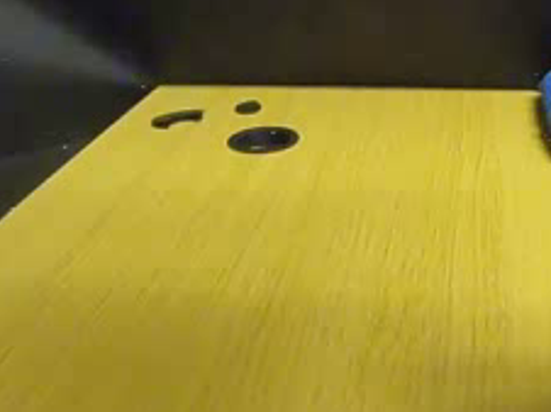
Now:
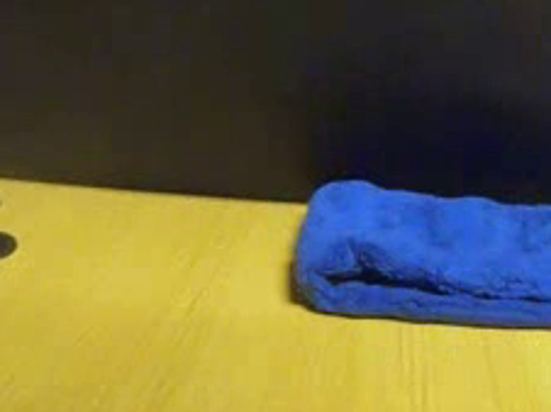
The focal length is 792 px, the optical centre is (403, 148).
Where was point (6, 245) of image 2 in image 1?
[287, 136]
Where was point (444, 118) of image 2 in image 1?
out of view
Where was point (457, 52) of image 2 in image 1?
out of view
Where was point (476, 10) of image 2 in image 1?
out of view
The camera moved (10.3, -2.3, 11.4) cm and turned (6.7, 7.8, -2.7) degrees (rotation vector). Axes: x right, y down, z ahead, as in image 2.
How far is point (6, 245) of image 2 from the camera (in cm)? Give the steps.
Same point in image 1: (287, 136)
Lens distortion: too large to triangulate
Depth by eye ≈ 51.0 cm
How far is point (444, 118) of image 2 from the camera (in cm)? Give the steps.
Same point in image 1: out of view, so can't triangulate
Depth by eye ≈ 56.9 cm
